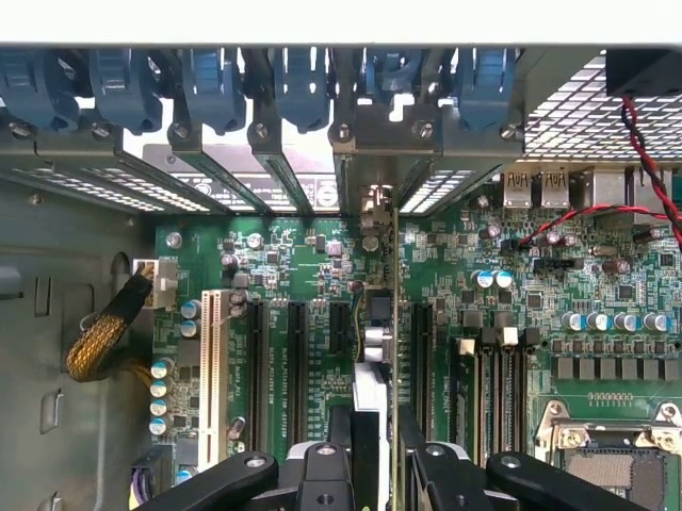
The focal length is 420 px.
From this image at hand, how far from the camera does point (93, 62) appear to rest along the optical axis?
0.296 feet

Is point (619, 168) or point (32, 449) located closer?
point (32, 449)

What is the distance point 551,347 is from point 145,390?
8.21 inches

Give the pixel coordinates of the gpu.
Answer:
(394, 309)

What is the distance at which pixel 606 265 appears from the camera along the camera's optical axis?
0.209 metres

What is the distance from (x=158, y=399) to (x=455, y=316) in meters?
0.154

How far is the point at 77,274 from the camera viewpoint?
0.166 metres

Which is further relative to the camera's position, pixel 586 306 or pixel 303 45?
pixel 586 306

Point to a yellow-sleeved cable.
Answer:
(101, 335)

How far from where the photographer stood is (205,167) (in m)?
0.122

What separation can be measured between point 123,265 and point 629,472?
0.873ft

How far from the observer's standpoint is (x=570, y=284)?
0.690ft

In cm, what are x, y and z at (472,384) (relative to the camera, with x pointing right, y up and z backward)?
(6.6, -6.2, -20.8)

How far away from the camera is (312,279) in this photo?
21.3 centimetres

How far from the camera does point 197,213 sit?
208mm

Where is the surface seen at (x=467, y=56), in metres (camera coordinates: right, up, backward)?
(0.027, 0.044, -0.090)

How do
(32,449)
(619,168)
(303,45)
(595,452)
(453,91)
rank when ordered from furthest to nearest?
(595,452) > (619,168) > (32,449) > (453,91) > (303,45)

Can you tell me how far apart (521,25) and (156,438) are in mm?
226

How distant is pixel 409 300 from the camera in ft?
0.694
